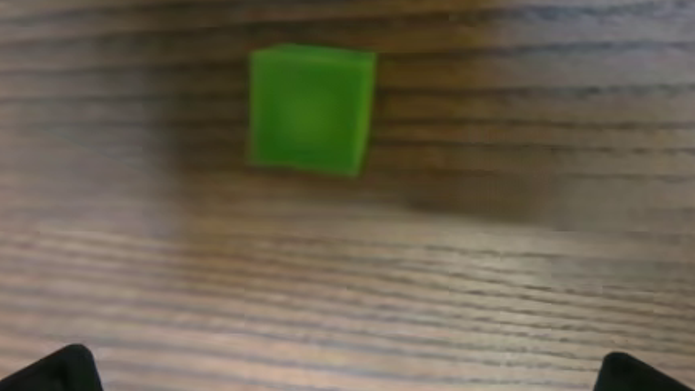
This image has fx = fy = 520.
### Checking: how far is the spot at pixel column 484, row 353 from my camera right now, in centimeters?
Its depth is about 16.7 cm.

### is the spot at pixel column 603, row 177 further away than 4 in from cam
yes

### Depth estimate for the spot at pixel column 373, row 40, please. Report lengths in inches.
The camera is 5.5 in from the spot at pixel column 373, row 40.

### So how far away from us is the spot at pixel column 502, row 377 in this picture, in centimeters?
Maybe 17.0 cm.

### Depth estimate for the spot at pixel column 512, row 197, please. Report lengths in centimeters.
Close to 14.9 cm.

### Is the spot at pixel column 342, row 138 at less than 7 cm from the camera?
no

